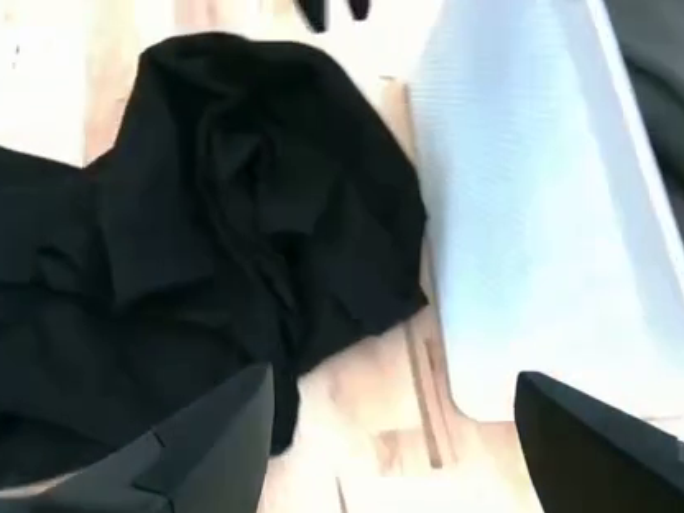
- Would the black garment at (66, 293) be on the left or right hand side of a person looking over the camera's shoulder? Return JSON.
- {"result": "left"}
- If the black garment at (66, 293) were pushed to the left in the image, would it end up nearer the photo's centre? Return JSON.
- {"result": "no"}
